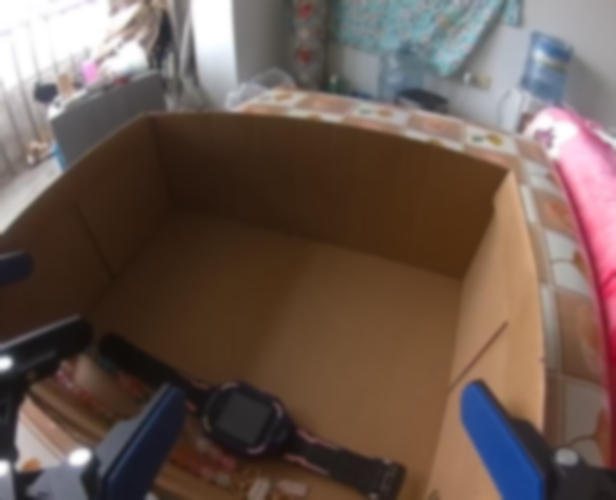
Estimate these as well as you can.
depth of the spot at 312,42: 68 in
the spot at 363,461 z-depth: 7 in
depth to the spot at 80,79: 49 in
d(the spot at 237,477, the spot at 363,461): 3 in
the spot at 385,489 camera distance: 6 in
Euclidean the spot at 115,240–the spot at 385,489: 12 in
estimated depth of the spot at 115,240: 11 in
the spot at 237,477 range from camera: 7 in
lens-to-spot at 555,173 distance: 18 in
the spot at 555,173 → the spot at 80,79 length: 74 in
